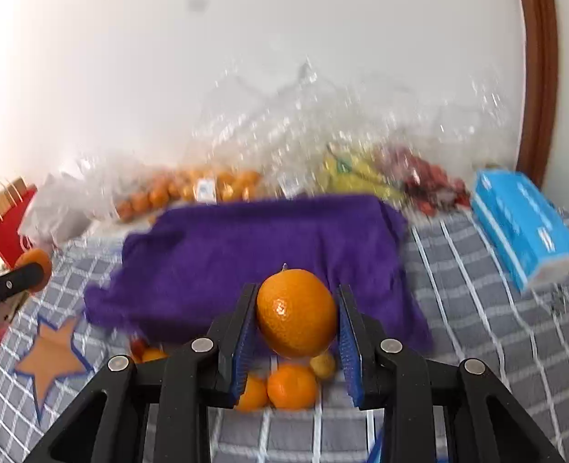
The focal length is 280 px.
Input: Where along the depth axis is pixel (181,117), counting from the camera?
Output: 0.497 meters
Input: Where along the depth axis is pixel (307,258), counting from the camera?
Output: 0.336 meters
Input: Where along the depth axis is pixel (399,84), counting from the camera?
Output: 0.411 meters
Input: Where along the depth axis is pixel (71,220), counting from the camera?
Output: 0.558 meters
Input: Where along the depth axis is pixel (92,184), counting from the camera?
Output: 0.399 meters
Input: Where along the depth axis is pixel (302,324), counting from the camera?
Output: 0.095 meters
